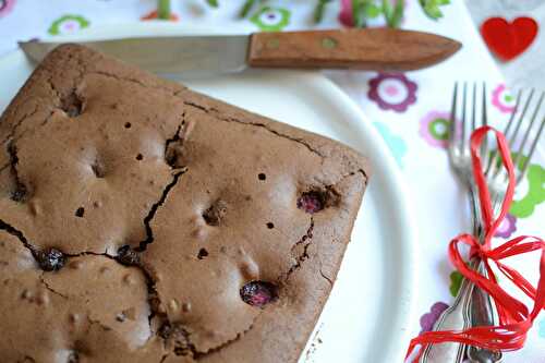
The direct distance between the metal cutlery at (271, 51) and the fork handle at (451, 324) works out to 160 millimetres.
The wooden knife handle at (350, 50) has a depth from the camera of 490 millimetres.
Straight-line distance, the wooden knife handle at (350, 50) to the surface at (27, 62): 159 millimetres.
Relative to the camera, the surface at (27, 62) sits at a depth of 482 millimetres.
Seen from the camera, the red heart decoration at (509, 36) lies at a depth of 548 millimetres.
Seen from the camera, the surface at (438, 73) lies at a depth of 516 millimetres.
